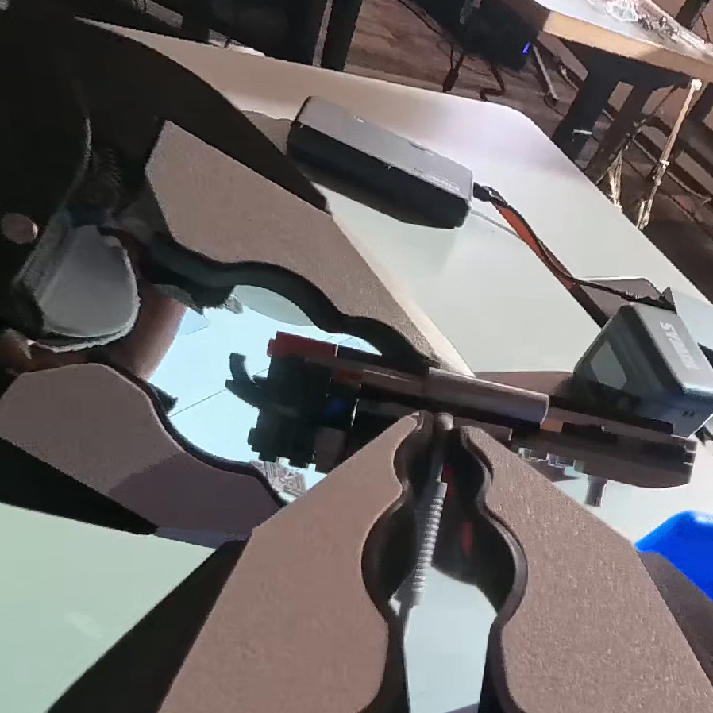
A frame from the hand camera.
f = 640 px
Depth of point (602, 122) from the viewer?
420.5 cm
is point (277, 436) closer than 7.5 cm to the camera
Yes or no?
No
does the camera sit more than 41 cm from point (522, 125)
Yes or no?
Yes
